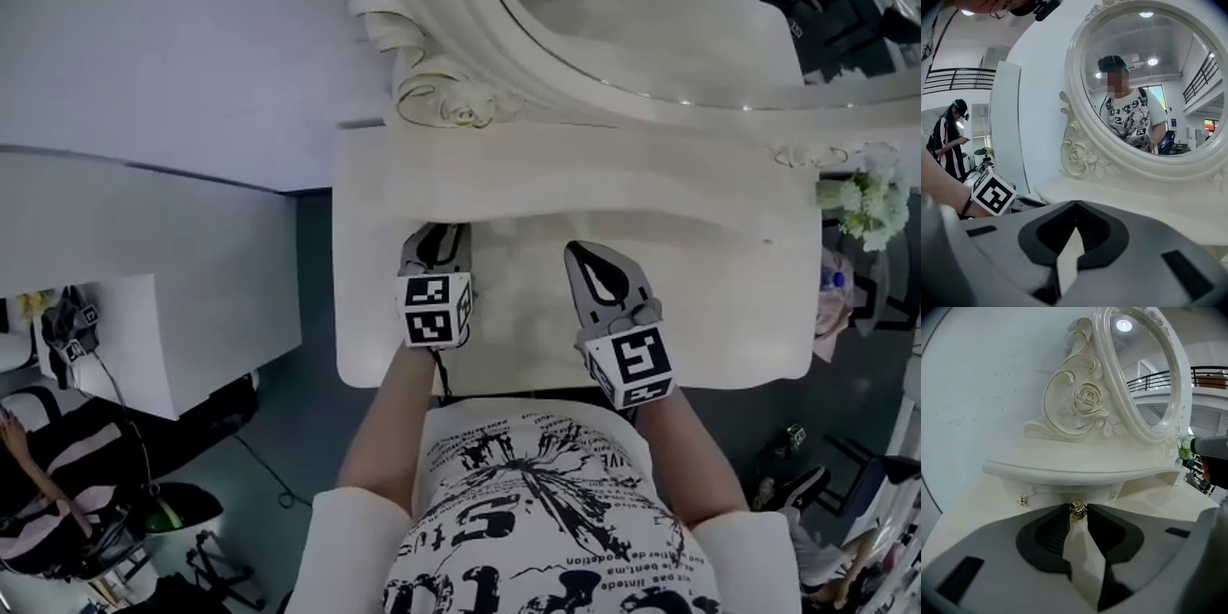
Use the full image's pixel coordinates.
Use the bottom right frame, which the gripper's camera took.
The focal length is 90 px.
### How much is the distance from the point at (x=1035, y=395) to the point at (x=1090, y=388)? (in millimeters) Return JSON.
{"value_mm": 125}

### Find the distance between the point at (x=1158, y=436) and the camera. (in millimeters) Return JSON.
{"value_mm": 257}

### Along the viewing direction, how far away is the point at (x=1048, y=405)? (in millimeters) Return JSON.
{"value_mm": 152}

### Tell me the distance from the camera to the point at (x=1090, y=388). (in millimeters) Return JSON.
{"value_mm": 148}

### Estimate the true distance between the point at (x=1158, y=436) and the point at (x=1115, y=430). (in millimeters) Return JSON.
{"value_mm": 214}

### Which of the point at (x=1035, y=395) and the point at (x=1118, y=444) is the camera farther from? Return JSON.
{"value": "point at (x=1118, y=444)"}

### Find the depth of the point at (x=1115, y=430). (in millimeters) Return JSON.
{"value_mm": 217}

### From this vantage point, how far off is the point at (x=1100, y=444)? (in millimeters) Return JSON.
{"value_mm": 220}

